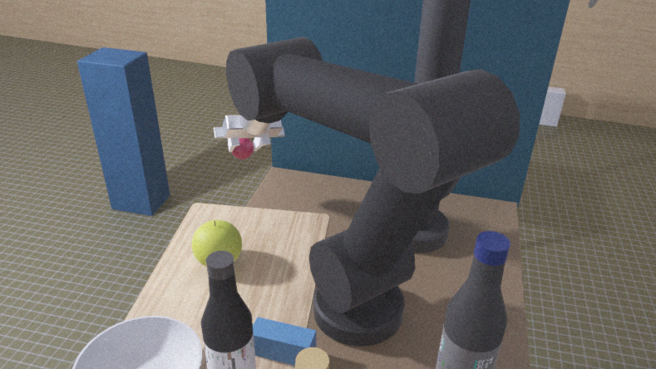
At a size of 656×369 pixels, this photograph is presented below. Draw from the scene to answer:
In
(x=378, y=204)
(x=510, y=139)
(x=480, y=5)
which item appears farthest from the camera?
(x=480, y=5)

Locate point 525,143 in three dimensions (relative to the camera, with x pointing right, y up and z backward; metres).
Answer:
(0.394, 0.082, -1.087)

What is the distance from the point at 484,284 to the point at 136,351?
1.677ft

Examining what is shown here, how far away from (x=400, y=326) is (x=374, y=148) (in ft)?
1.156

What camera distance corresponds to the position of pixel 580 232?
233.0cm

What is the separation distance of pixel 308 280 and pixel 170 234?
148.3 centimetres

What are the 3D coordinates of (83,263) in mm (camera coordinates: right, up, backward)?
(-931, -302, -2106)

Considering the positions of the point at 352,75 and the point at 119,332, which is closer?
the point at 352,75

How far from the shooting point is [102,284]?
2.012 meters

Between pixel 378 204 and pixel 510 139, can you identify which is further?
pixel 378 204

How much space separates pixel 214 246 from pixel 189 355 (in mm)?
189

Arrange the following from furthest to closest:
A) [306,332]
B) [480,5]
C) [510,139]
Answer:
1. [480,5]
2. [306,332]
3. [510,139]

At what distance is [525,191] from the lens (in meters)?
2.593

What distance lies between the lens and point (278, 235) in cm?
101.6

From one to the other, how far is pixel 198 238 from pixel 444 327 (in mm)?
476

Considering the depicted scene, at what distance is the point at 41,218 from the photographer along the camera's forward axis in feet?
7.682

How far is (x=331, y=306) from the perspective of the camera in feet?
2.609

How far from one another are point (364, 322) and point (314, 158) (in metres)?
0.511

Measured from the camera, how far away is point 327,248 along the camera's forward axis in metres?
0.752

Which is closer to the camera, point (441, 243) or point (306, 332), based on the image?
point (306, 332)

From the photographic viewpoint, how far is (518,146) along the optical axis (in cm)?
109.4

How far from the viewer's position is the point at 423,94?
0.523m

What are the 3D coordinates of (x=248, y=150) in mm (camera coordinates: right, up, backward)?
(-150, 65, -1036)
